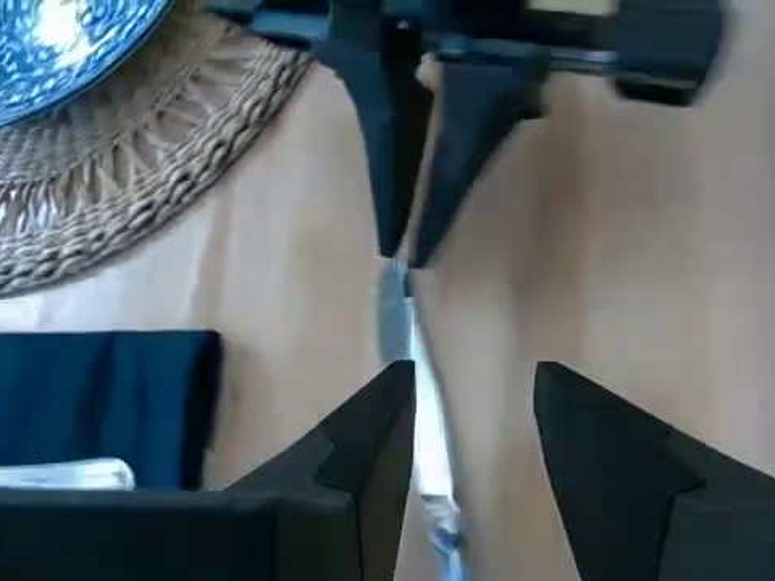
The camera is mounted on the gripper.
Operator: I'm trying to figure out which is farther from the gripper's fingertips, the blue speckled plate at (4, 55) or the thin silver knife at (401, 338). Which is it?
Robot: the blue speckled plate
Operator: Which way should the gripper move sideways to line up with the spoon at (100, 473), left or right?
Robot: left
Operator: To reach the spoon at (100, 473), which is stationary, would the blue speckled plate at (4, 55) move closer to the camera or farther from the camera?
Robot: closer
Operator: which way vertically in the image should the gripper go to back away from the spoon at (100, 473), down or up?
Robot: up
